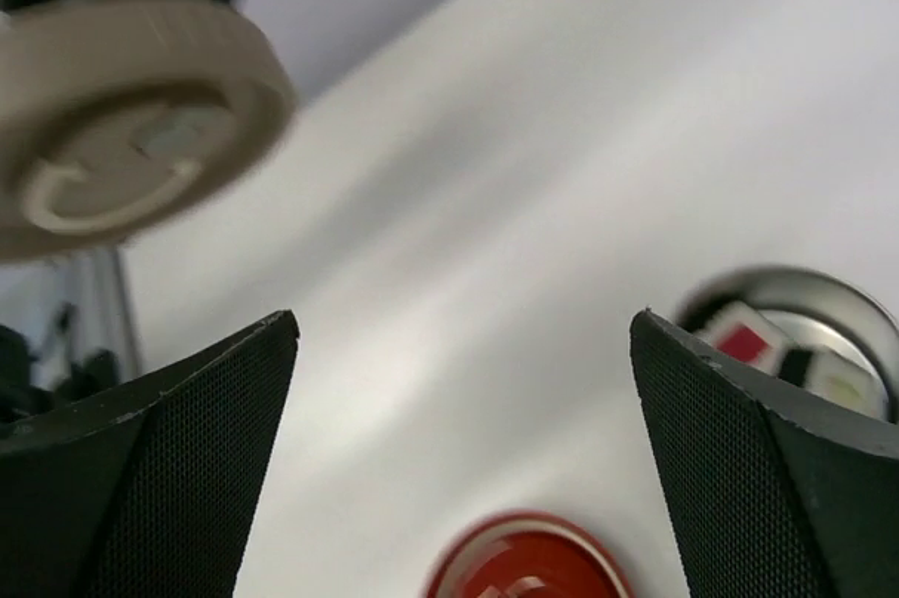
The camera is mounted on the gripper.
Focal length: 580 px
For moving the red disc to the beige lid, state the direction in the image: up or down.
Up.
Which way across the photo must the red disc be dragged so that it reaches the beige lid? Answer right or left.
Left.
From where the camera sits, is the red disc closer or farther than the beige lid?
Farther.
